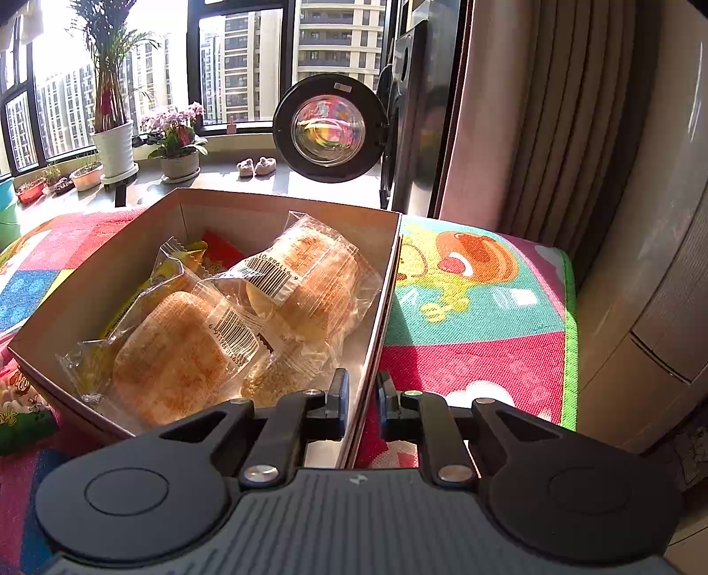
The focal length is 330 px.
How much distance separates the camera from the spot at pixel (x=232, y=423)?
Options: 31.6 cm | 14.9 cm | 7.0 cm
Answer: 7.0 cm
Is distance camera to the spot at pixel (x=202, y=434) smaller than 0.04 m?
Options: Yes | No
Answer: No
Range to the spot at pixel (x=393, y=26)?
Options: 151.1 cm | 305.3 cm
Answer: 151.1 cm
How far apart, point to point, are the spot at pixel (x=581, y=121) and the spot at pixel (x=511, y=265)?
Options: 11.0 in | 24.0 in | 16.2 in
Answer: 11.0 in
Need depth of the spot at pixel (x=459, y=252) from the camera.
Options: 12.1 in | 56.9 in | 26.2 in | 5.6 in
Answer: 12.1 in
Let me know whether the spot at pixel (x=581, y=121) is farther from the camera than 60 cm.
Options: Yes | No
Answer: No
